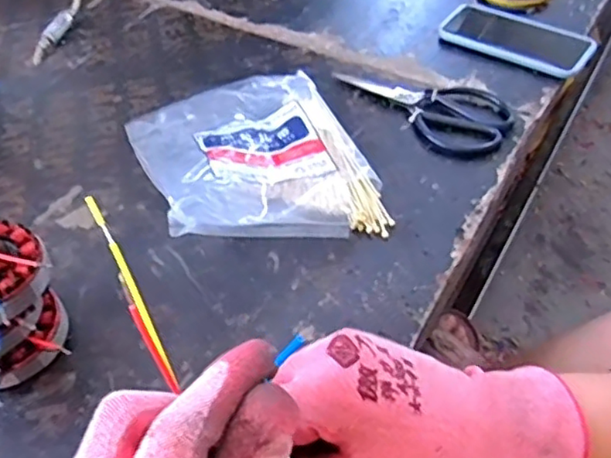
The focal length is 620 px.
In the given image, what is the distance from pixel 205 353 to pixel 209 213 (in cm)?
10.9

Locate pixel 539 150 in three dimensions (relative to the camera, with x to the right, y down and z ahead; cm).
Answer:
(44.5, -14.9, 117.0)

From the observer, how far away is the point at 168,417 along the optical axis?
0.628 ft

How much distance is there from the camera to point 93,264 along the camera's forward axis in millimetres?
540

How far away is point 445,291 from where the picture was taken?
505 millimetres

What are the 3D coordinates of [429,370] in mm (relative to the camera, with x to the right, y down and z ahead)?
(54, 61, 265)

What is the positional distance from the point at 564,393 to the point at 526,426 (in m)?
0.03

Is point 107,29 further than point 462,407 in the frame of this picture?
Yes

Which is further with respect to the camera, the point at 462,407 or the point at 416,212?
the point at 416,212

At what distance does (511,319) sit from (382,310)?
2.272ft

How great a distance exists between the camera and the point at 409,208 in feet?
1.85

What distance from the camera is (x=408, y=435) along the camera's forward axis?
241mm

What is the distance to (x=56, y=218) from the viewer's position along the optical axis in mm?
580

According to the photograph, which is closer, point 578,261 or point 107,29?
point 107,29

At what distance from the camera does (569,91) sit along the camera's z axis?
1257mm

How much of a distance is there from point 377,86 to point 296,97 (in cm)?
9.0

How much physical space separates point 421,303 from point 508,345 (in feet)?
2.15

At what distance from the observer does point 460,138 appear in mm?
618

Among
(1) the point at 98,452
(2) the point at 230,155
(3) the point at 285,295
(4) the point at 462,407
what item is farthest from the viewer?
(2) the point at 230,155

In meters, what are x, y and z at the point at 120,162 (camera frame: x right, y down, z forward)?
(-0.189, -0.068, 0.627)

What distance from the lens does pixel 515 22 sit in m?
0.74

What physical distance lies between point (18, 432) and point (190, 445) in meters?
0.32

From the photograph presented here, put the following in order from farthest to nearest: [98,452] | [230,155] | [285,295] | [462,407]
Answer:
1. [230,155]
2. [285,295]
3. [462,407]
4. [98,452]
